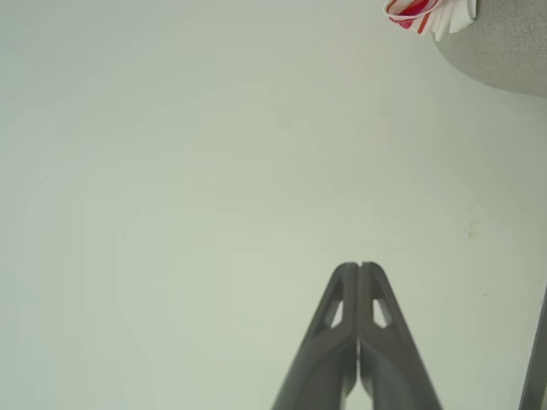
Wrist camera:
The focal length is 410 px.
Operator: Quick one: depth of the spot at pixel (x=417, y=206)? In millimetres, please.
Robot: The spot at pixel (x=417, y=206) sits about 612 millimetres away.
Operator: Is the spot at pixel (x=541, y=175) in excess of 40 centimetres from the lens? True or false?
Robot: True.
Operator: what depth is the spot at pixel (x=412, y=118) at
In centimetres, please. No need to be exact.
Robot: 57 centimetres.
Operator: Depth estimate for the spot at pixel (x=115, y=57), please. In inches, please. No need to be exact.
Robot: 23 inches.
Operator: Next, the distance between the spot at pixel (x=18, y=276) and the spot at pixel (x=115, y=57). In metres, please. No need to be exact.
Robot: ~0.35 metres
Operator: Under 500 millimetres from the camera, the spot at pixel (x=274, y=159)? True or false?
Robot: False.
